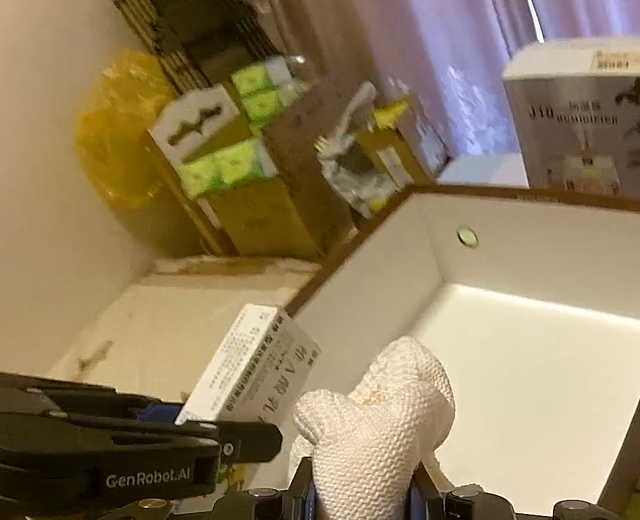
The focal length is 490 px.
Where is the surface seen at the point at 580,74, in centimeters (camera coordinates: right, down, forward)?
(20.3, -16.0, 34.7)

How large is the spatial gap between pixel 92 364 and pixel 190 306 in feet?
1.143

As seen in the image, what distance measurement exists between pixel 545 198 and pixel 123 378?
1106mm

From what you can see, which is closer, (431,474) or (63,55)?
(431,474)

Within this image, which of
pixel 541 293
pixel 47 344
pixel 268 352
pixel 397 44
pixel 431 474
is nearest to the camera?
pixel 431 474

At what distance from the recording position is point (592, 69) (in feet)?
1.127

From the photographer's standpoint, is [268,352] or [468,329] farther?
[468,329]

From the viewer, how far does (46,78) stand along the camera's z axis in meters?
1.335

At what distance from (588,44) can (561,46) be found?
1.06 inches

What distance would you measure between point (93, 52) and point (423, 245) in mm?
1458

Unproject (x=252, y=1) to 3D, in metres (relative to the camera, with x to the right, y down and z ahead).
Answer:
(-0.273, -1.010, 1.742)

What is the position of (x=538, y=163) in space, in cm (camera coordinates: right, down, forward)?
(19.9, -9.6, 42.8)

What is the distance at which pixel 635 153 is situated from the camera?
0.354 meters

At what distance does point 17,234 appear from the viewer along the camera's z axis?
52.34 inches

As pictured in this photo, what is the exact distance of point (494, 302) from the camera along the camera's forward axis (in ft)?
1.414

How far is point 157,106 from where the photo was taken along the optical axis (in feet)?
4.460

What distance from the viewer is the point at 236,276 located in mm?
1303

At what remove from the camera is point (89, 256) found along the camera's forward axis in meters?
1.499

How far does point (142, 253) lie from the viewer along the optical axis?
5.315 ft

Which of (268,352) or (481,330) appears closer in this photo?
(268,352)

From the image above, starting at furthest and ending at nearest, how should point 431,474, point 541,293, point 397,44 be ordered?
point 397,44 > point 541,293 > point 431,474

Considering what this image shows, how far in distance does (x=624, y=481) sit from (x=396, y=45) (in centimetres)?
159.1

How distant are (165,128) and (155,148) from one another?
0.222 feet
